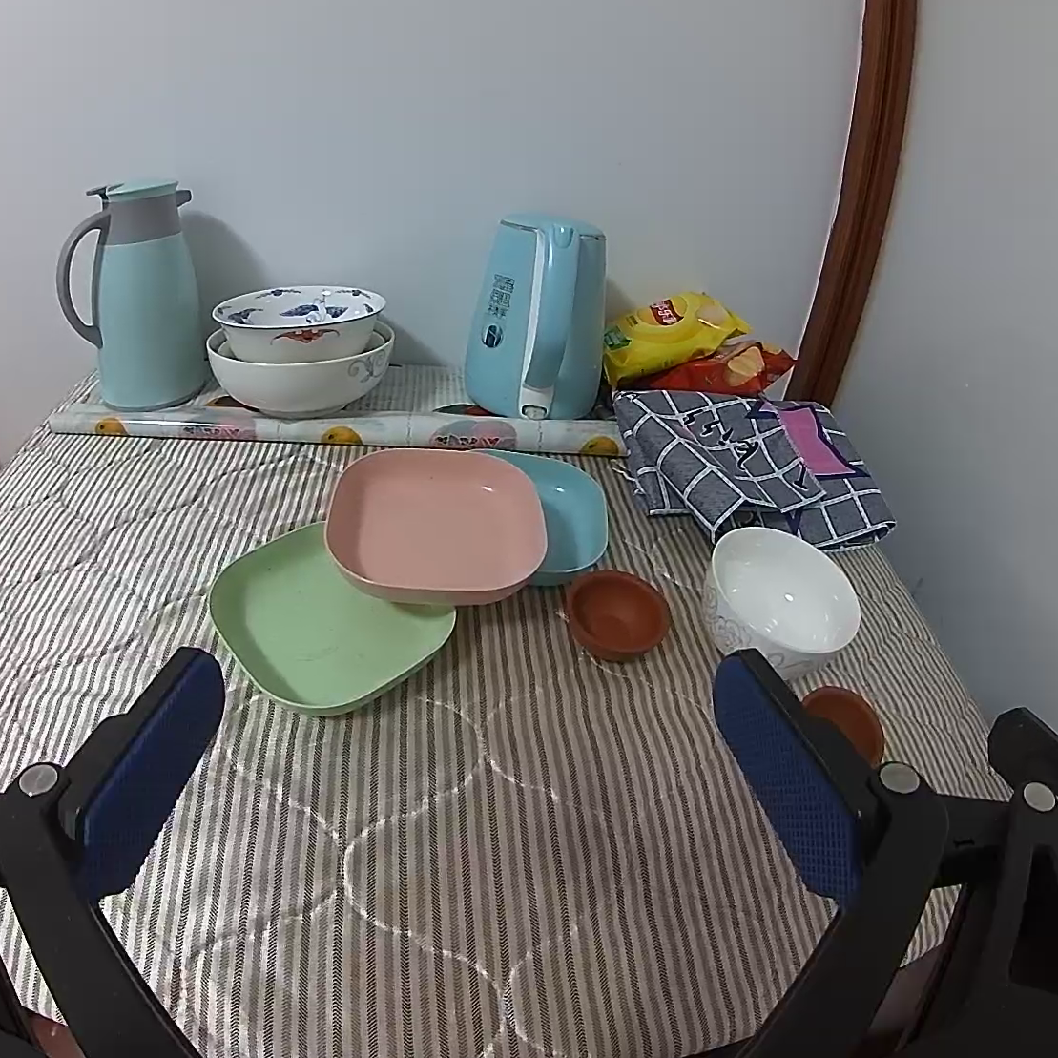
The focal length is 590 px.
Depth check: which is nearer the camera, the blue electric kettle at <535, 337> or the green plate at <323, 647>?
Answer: green plate
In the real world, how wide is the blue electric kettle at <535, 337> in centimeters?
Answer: 13.0
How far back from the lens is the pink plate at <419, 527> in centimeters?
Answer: 41.3
